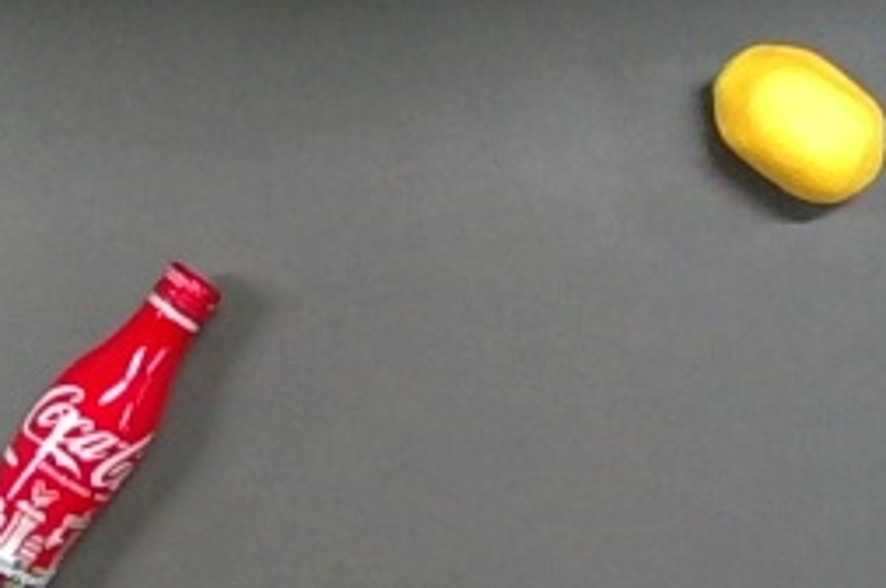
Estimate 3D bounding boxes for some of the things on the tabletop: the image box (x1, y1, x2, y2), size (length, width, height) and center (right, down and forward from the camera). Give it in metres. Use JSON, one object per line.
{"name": "yellow lemon", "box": [714, 46, 886, 206], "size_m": [0.081, 0.055, 0.035], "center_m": [0.159, -0.075, 0.634]}

